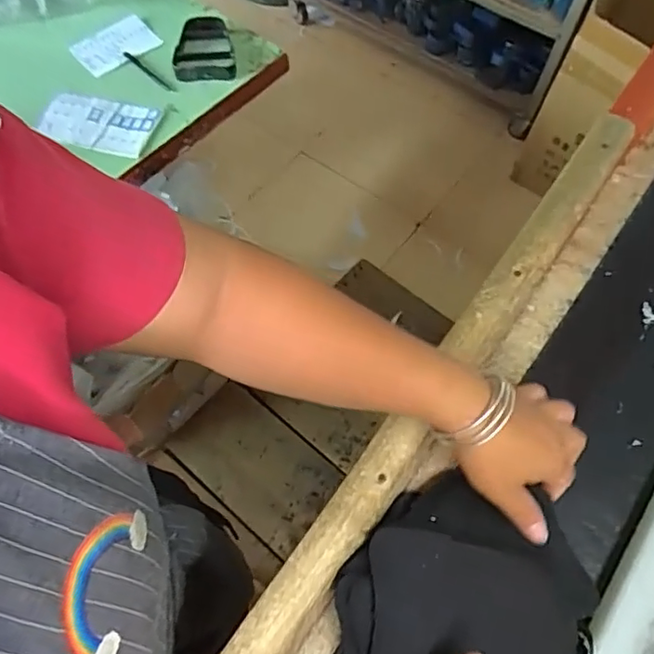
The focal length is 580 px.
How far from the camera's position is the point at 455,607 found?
41.6 cm

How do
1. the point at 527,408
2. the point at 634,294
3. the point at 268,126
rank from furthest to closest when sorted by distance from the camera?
the point at 268,126 → the point at 634,294 → the point at 527,408

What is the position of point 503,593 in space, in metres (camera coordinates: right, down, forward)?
(0.129, 0.193, 0.420)

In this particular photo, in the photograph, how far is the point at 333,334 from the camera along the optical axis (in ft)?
1.298

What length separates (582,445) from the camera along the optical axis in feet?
1.495

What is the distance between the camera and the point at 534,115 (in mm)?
1875

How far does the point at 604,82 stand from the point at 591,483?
141.0 cm

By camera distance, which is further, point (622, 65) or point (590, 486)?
point (622, 65)

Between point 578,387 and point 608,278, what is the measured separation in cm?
12.5

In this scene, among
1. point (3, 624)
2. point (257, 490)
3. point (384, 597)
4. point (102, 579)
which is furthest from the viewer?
point (257, 490)

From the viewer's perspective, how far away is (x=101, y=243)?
0.892 ft

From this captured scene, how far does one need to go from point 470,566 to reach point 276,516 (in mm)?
949

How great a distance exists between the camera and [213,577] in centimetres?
57.4

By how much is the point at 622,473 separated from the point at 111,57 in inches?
40.67

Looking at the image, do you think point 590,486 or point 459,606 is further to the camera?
point 590,486

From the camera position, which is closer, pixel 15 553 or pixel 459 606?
pixel 15 553

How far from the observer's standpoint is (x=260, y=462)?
1358 mm

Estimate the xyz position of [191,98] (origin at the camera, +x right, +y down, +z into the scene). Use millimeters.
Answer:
(-241, -406, 1029)

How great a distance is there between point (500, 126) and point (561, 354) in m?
1.629

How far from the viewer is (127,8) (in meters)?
1.086

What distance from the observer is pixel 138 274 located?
289 mm

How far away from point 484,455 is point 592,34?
4.860 feet

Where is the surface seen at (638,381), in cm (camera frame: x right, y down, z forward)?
(29.1, 5.1, 53.9)
